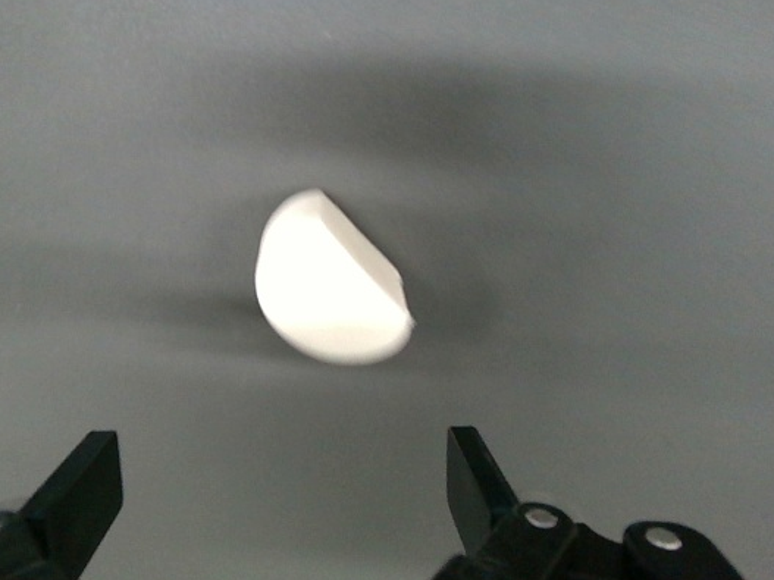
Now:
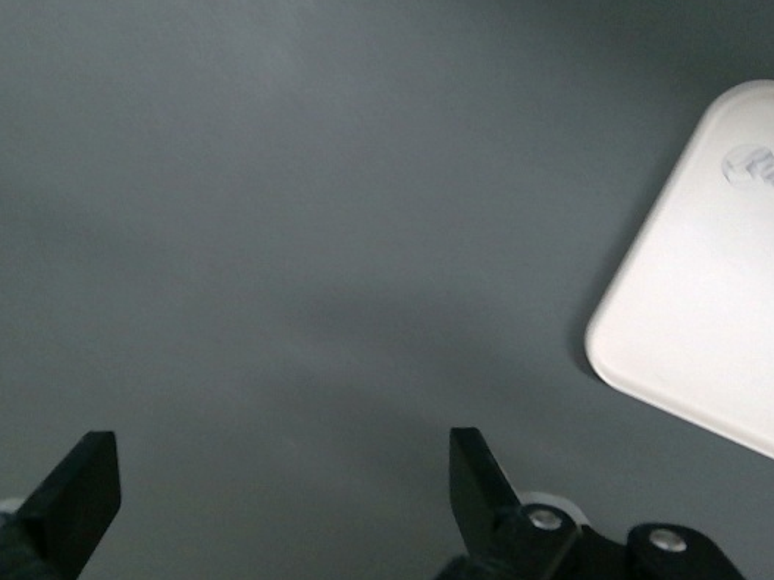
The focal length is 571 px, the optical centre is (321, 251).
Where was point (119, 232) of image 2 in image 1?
[414, 370]
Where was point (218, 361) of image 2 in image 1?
[594, 489]
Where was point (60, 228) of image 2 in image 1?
[315, 387]
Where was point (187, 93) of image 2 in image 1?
[501, 125]
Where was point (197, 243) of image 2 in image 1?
[548, 352]
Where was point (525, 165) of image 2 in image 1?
out of view
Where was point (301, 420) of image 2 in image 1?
[727, 525]
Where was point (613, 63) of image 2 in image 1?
out of view
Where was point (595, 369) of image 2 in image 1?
out of view
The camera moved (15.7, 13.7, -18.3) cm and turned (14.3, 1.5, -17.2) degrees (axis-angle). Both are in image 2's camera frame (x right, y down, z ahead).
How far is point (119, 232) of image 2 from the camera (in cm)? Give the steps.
In image 1: (414, 370)
Lens distortion: small
With the camera's turn undone = (414, 370) rotated by (-14.3, -1.5, 17.2) degrees = (341, 551)
Shift in y = 551 - 232 = 319 px
Pixels from centre = 551 - 251 = 300 px
Depth = (focal length * move down - pixels from centre * move ahead) / shift = (571 * 13.7 - 300 * (-18.3)) / 319 = (7822.7 - (-5490)) / 319 = 13312.7 / 319 = 41.7 cm
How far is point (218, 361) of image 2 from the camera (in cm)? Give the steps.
In image 1: (594, 489)
Lens distortion: small
With the camera's turn undone = (594, 489) rotated by (-14.3, -1.5, 17.2) degrees = (503, 760)
Shift in y = 760 - 361 = 399 px
Pixels from centre = 760 - 251 = 509 px
Depth = (focal length * move down - pixels from centre * move ahead) / shift = (571 * 13.7 - 509 * (-18.3)) / 399 = (7822.7 - (-9314.7)) / 399 = 17137.4 / 399 = 43.0 cm
